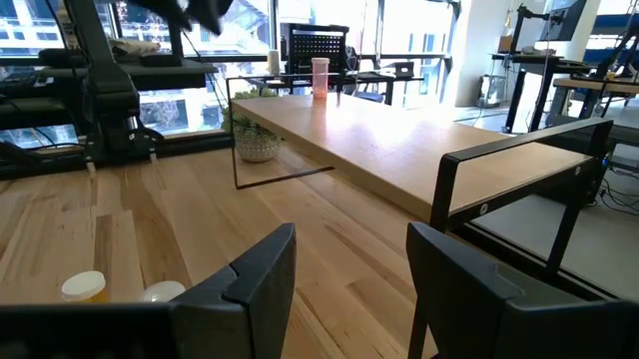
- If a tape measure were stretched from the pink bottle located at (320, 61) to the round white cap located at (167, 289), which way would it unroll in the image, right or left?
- Left.
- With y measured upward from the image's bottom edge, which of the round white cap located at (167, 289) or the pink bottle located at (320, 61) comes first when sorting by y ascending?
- The round white cap.
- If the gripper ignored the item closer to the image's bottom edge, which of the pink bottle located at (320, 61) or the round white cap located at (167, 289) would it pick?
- The pink bottle.
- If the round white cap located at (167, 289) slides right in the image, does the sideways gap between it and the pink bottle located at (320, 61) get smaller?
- Yes.
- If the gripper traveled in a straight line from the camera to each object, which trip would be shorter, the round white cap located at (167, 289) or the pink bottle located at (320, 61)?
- The round white cap.
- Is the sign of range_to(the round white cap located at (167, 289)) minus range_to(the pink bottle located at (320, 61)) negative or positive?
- Negative.
